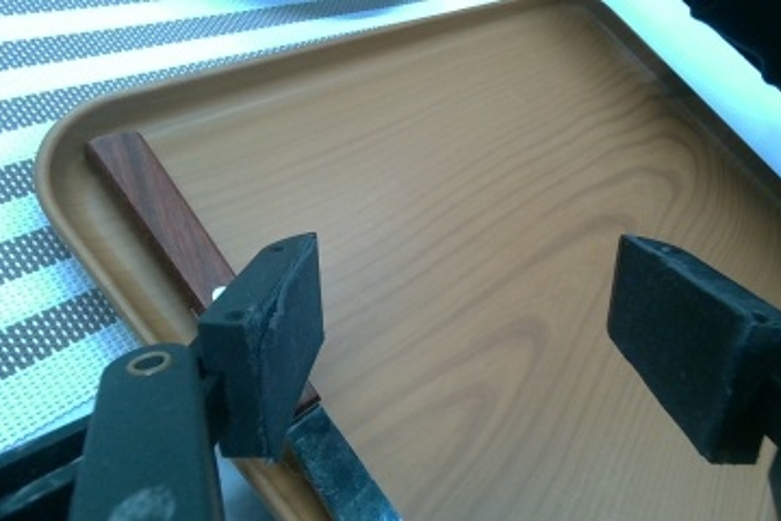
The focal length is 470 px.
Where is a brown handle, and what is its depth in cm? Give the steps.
Location: (120, 155)
Edges: (141, 230), (184, 200)
Span in the image = √((184 - 141)² + (230 - 200)²) = 52 px
True span ≈ 1.4 cm
Distance = focal length × true span / span in the image = 470 × 1.4 / 52 = 12.7 cm
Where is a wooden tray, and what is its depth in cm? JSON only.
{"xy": [480, 137], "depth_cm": 22.5}
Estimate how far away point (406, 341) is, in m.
0.155
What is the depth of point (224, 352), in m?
0.067
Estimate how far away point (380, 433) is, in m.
0.136
